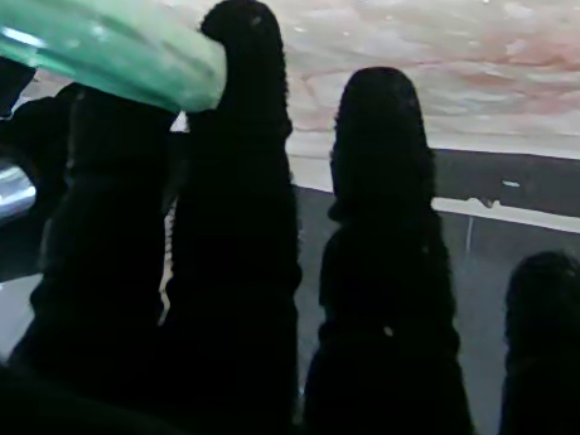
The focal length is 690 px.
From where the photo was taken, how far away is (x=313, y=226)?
0.690 metres

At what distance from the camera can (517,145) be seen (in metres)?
0.579

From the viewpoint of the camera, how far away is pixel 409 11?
13.36 inches

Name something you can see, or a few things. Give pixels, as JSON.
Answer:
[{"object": "ring", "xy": [48, 17]}]

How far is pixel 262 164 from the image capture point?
12.2 centimetres

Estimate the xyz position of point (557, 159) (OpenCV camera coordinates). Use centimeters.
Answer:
(21.1, -4.9, 58.0)

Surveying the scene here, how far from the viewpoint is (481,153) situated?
623 millimetres

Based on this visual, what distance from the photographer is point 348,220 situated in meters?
0.129

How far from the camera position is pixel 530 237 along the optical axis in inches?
22.93

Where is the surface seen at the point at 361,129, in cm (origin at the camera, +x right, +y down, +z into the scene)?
(1.3, -1.7, 13.2)

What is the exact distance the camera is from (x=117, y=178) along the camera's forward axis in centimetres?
12.5
